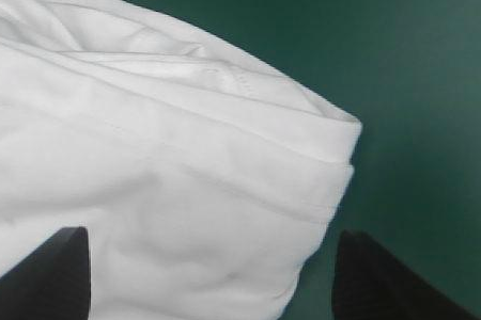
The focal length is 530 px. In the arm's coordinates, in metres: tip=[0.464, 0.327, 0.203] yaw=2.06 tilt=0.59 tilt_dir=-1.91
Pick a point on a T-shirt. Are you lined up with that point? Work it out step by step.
T-shirt: pixel (132, 154)
Going straight down, the gripper lands at: (306, 225)
Gap right in the image ~ -0.062 m
Gap up in the image ~ 0.026 m
Image right, in the arm's axes = (cos(yaw), sin(yaw)) = (cos(2.06), sin(2.06)) = (-0.470, 0.883)
Image up, in the arm's axes = (-sin(yaw), cos(yaw)) = (-0.883, -0.470)
Move = gap right * image right + gap up * image up = -0.062 * (-0.470, 0.883) + 0.026 * (-0.883, -0.470) = (0.006, -0.067) m
Target = tip + move = (0.464, 0.327) + (0.006, -0.067) = (0.470, 0.260) m
Distance to move = sqrt(0.006**2 + (-0.067)**2) = 0.067 m
Lined up (within 0.02 m)? 0.067 >= 0.02, so no
